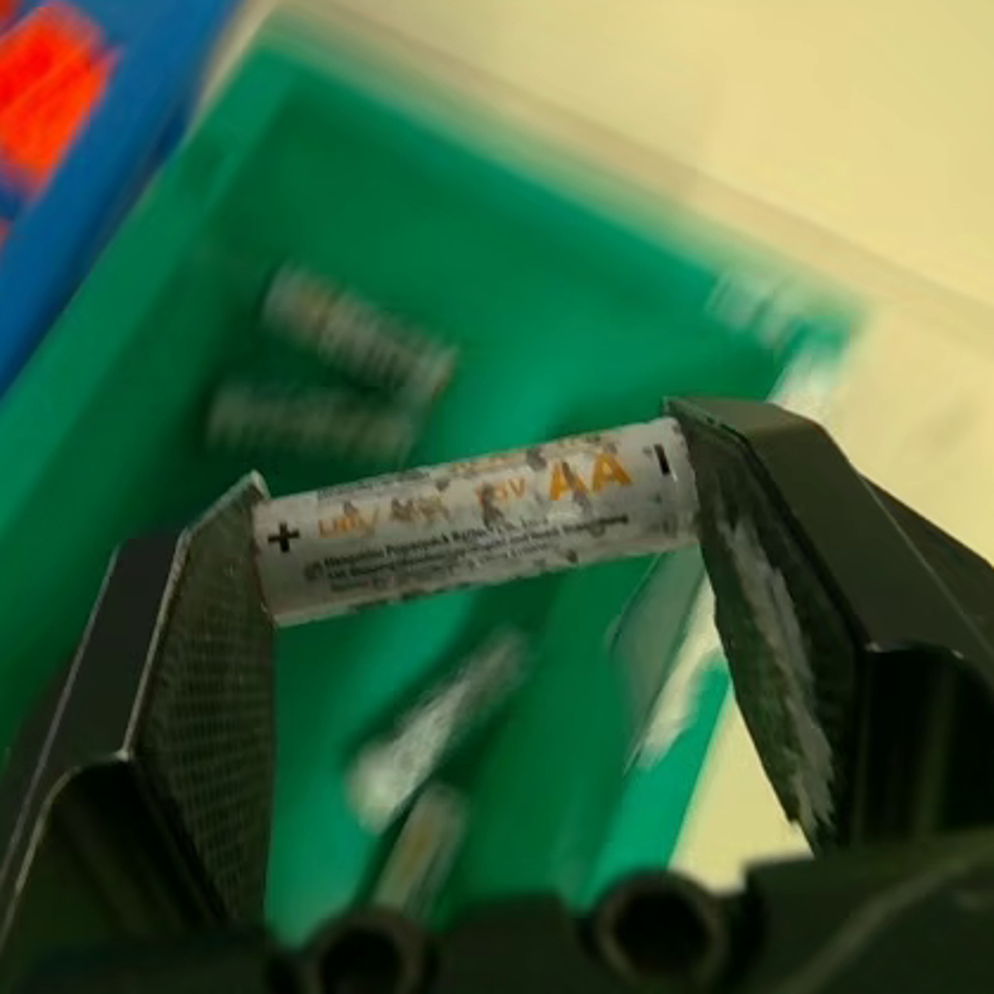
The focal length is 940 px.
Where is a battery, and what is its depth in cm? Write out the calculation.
Location: (591, 497)
Endpoints: (464, 462), (487, 583)
Apparent size = √((487 − 464)² + (583 − 462)²) = 123 px
Real size ≈ 1.4 cm
Distance from the camera = focal length × real size ÷ apparent size = 940 × 1.4 ÷ 123 = 10.7 cm
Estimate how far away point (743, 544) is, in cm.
8.2
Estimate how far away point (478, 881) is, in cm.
19.0
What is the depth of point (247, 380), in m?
0.226
